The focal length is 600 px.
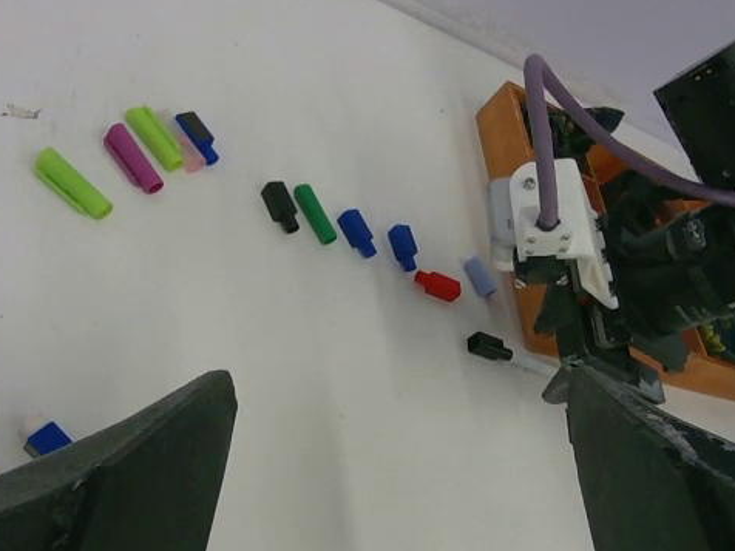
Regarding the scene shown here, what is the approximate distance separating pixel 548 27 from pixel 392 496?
1.823ft

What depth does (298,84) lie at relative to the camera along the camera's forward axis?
1.534 feet

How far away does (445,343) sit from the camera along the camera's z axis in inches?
15.99

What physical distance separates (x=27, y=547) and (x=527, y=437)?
14.62 inches

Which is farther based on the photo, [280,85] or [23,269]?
[280,85]

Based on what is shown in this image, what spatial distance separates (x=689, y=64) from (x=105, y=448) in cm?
83.5

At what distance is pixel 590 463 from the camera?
0.125 m

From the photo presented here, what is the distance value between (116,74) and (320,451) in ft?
0.839

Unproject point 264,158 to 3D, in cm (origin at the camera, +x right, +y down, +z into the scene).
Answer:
(-6.7, -7.7, 40.8)

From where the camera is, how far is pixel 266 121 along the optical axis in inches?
16.86

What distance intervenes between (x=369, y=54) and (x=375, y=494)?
386mm

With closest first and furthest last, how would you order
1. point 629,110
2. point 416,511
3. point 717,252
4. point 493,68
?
point 717,252, point 416,511, point 493,68, point 629,110

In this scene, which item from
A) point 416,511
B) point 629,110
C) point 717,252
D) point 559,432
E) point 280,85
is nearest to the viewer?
point 717,252

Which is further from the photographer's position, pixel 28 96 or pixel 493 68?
pixel 493 68

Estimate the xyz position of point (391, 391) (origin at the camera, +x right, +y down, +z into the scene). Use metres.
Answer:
(0.015, 0.070, 0.361)

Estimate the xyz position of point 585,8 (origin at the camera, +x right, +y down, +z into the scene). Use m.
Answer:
(0.237, -0.290, 0.649)

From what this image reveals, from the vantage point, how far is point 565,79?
73.5 cm

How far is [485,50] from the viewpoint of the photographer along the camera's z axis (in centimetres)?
67.2

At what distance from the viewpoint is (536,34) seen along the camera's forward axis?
672 millimetres

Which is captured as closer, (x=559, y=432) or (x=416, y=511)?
(x=416, y=511)

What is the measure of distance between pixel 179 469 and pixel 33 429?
0.573 ft

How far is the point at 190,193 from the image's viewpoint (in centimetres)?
36.0

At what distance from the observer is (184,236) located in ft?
1.122
